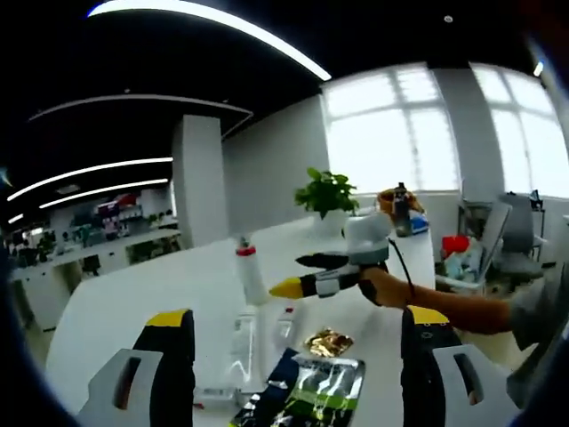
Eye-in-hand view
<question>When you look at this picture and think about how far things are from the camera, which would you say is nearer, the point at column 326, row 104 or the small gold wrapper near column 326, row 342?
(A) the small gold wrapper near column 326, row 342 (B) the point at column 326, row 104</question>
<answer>A</answer>
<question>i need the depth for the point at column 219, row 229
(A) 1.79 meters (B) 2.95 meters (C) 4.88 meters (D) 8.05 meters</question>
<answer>B</answer>
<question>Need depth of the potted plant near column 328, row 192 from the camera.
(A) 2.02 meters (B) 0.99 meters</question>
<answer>B</answer>
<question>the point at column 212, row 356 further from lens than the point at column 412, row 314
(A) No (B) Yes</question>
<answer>B</answer>
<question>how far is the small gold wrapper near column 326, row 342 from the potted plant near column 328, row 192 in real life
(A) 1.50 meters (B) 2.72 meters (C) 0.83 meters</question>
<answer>C</answer>
